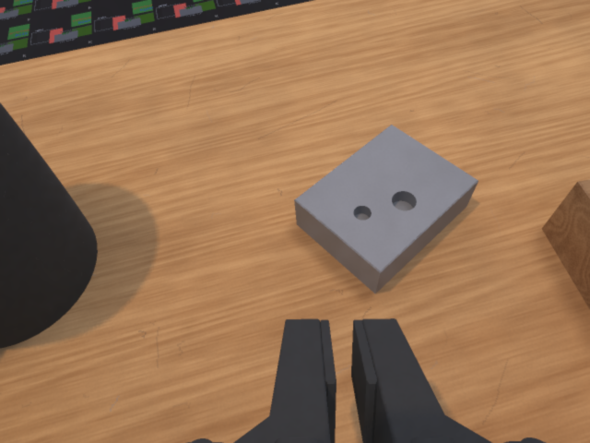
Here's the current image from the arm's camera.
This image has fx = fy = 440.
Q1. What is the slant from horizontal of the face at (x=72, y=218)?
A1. approx. 88 deg

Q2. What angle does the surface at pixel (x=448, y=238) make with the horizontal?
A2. approx. 0 deg

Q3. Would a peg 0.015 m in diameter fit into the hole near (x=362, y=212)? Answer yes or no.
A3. no

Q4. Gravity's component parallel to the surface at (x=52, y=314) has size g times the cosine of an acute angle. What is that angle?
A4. approx. 3 deg

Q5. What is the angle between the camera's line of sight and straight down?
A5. approx. 34 deg

